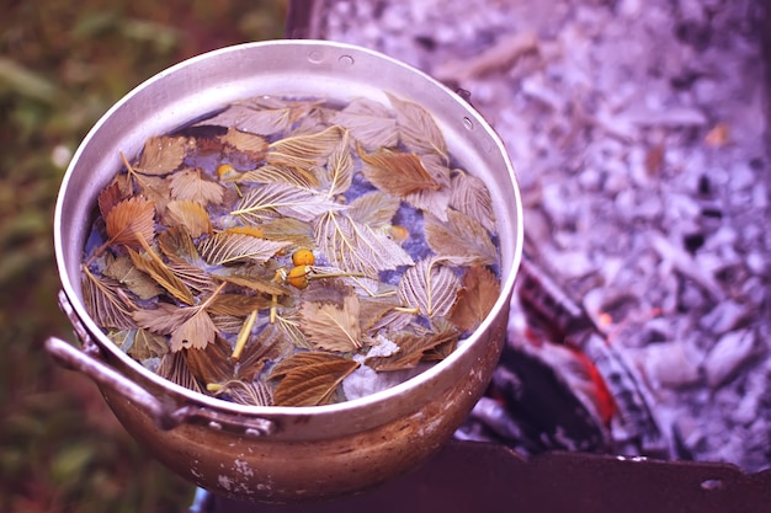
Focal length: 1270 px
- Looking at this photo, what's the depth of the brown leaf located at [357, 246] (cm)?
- Approximately 76.9 centimetres.
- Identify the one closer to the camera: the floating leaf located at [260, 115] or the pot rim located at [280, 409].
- The pot rim sits closer.
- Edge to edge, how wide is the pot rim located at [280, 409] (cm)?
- roughly 24.3 centimetres
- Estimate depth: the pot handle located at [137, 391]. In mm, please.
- That's 641 millimetres.
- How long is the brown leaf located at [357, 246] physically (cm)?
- Roughly 6.2 centimetres at its longest.
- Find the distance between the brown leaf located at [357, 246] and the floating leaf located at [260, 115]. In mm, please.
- That's roughly 123 millimetres.
